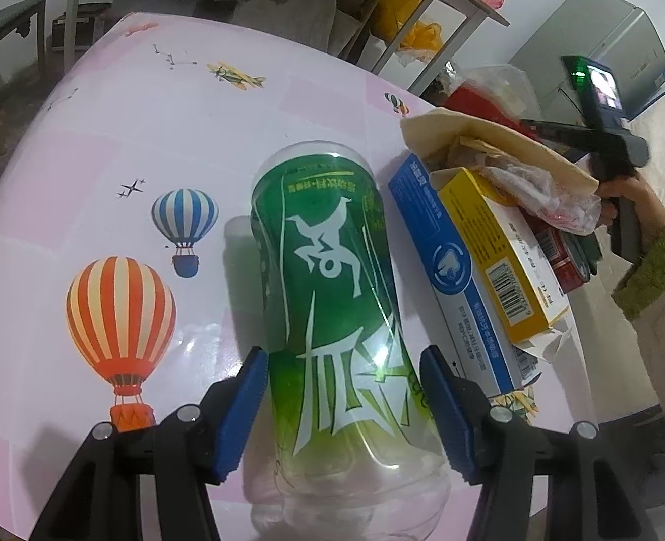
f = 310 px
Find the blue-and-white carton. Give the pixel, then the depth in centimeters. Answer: (446, 267), 21.1 cm
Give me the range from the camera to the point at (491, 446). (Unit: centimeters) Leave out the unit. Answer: 6.4
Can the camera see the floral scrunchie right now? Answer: no
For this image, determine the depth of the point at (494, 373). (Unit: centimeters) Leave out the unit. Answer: 17.6
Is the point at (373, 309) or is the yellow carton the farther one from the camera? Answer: yellow carton
